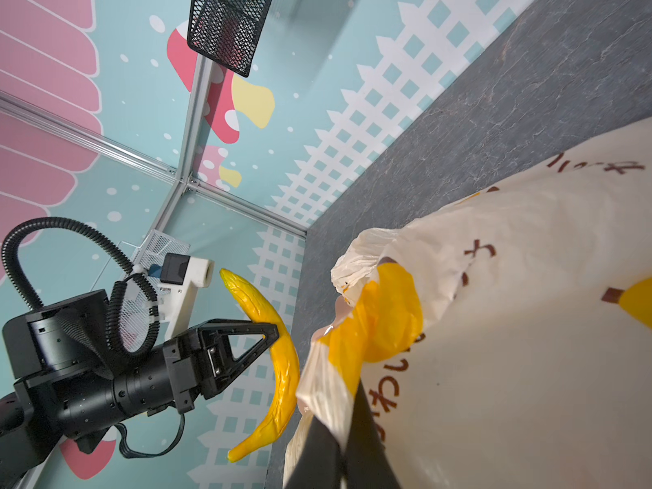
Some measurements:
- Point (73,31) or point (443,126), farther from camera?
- point (73,31)
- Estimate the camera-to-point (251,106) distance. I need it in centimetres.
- 65.5 cm
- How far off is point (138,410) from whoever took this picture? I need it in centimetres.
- 28.9 cm
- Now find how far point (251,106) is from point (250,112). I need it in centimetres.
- 1.5 cm
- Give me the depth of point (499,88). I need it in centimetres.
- 39.0 cm
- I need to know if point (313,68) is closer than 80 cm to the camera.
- yes
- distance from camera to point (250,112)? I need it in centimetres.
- 66.7 cm
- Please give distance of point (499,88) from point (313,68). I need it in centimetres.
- 35.7 cm
